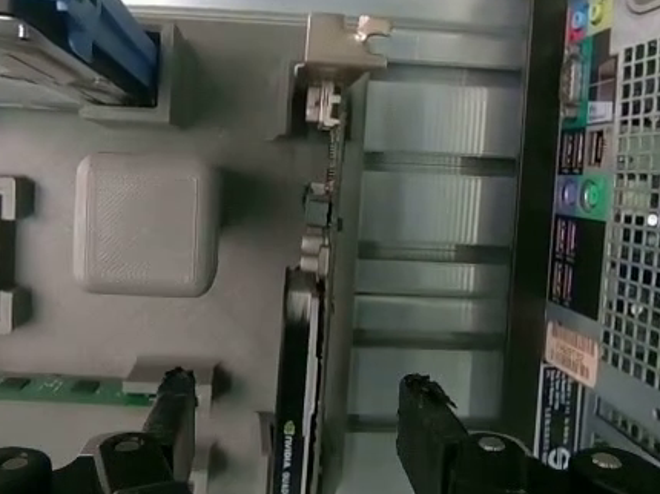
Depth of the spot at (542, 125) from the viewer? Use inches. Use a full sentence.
Looking through the camera, the spot at (542, 125) is about 10.1 in away.

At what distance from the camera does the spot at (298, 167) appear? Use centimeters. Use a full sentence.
Relative to the camera, the spot at (298, 167) sits at a depth of 25.9 cm.

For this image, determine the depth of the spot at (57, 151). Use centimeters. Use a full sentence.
Along the camera's viewing axis, the spot at (57, 151) is 24.5 cm out.

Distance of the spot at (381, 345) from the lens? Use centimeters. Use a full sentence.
The z-distance from the camera to the spot at (381, 345) is 28.1 cm.

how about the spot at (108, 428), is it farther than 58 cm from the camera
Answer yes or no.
no

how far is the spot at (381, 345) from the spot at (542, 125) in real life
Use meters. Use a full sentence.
Measured in 3D, the distance from the spot at (542, 125) to the spot at (381, 345) is 0.118 m.

